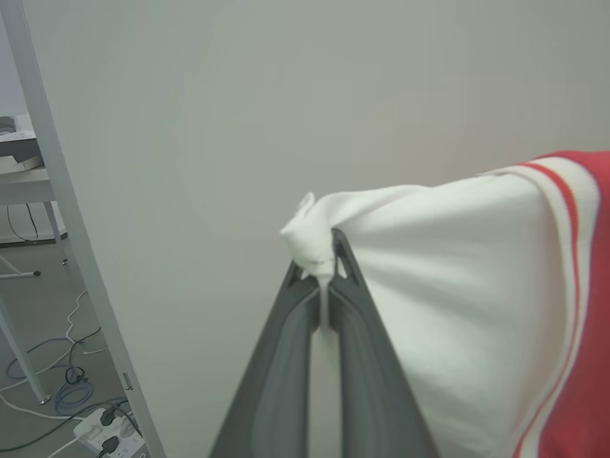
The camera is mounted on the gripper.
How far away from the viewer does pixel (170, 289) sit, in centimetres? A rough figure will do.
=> 40 cm.
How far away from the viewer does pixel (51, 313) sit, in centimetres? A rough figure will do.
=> 148 cm.
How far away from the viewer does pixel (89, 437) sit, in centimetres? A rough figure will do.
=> 82 cm.
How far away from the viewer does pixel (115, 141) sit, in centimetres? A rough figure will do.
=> 35 cm.
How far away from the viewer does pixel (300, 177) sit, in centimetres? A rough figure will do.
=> 35 cm.
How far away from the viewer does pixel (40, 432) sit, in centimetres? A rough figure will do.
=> 87 cm.
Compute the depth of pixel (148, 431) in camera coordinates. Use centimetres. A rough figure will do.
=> 49 cm.
